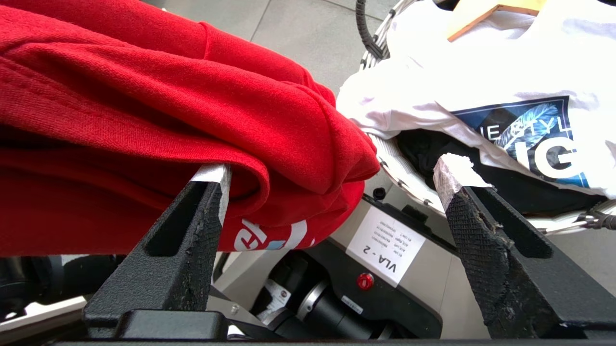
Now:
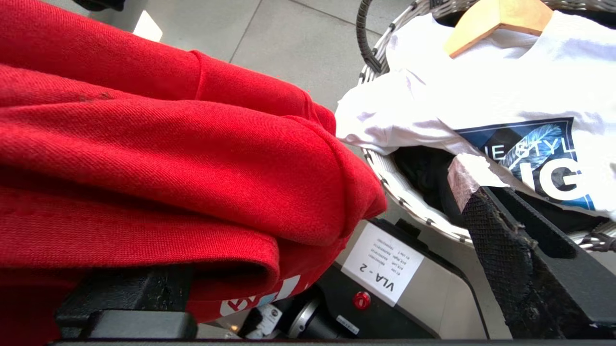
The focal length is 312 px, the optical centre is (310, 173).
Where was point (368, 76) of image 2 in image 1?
[370, 62]
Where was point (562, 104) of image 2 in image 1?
[558, 84]
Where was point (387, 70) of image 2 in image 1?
[388, 56]
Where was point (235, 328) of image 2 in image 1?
[246, 308]
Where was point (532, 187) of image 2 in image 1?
[527, 166]
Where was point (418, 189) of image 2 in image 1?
[420, 172]
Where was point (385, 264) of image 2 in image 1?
[387, 246]
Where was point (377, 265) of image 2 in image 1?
[380, 247]
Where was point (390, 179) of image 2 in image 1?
[390, 162]
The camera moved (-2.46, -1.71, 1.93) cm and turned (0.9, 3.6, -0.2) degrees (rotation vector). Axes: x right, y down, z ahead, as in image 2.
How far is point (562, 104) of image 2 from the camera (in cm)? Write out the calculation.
Same point in image 1: (558, 84)
Lens distortion: small
Corrected for the turn = (558, 84) rotated by (-0.9, -3.6, 0.2) degrees = (527, 94)
Parallax in x = 527 − 562 = -35 px
Pixels from centre = 527 − 310 = 217 px
Depth = (focal length × move right − pixels from centre × move ahead) ÷ parallax = (312 × (-2.46) − 217 × 1.93) ÷ (-35) = (-767.52 − 418.81) ÷ (-35) = -1186.33 ÷ (-35) = 33.9 cm
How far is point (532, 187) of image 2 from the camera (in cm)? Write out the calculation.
Same point in image 1: (527, 166)
Lens distortion: small
Corrected for the turn = (527, 166) rotated by (-0.9, -3.6, 0.2) degrees = (499, 172)
Parallax in x = 499 − 532 = -33 px
Pixels from centre = 499 − 310 = 189 px
Depth = (focal length × move right − pixels from centre × move ahead) ÷ parallax = (312 × (-2.46) − 189 × 1.93) ÷ (-33) = (-767.52 − 364.77) ÷ (-33) = -1132.29 ÷ (-33) = 34.3 cm
